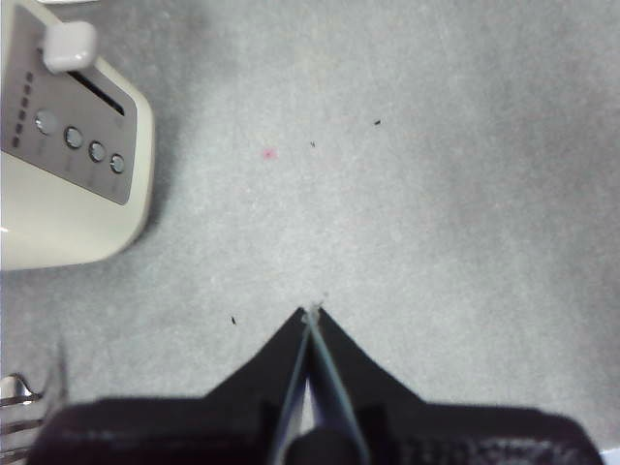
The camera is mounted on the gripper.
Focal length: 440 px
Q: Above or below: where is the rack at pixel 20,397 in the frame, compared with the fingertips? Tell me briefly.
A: The rack at pixel 20,397 appears below the fingertips in the frame.
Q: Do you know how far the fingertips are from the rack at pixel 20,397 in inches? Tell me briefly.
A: About 12.4 in from the rack at pixel 20,397.
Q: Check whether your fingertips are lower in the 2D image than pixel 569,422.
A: No.
